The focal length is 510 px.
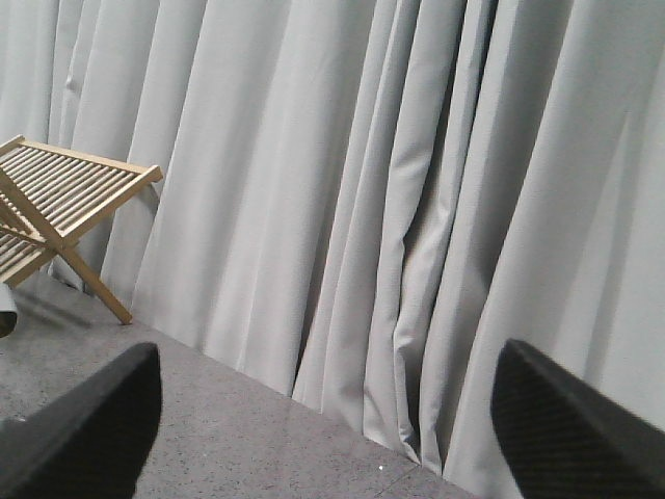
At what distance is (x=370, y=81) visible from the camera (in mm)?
645

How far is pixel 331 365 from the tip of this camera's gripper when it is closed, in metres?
0.562

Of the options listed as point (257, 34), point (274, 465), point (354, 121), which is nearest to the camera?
point (274, 465)

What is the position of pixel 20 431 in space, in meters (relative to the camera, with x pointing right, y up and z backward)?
(-0.047, -0.029, -0.077)

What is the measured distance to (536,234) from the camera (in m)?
0.541

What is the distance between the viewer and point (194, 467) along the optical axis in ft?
1.641

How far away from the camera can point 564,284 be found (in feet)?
1.798

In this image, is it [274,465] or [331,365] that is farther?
[331,365]

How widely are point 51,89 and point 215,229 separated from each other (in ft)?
1.990

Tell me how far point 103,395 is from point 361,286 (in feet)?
1.876

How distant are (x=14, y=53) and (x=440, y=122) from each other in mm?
1086

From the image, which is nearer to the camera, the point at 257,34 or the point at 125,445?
the point at 125,445

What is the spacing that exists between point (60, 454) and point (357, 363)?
60.8 cm

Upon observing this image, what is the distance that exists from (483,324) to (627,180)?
21.2 cm

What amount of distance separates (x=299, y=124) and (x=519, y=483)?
654mm

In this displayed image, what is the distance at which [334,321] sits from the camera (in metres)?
0.660

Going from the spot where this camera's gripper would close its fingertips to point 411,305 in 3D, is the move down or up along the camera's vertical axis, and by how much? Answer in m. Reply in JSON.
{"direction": "down", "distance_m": 0.046}

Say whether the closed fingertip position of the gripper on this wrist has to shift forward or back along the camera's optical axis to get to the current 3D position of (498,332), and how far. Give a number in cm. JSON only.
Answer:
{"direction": "forward", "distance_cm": 43.4}

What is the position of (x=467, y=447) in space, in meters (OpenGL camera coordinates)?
(0.145, -0.231, -0.566)

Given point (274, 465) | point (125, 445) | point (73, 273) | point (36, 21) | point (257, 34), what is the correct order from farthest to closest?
1. point (36, 21)
2. point (73, 273)
3. point (257, 34)
4. point (274, 465)
5. point (125, 445)

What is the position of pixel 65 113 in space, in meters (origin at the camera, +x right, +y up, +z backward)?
(-0.576, 0.265, -1.095)

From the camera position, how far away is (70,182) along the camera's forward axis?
904 millimetres

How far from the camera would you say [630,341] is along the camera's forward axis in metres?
0.521

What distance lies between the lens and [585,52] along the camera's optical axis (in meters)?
0.523

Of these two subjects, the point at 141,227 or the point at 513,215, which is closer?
the point at 513,215

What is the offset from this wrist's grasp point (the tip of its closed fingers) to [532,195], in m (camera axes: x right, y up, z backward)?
(0.207, 0.076, -0.422)

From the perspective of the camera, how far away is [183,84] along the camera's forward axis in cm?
88.6
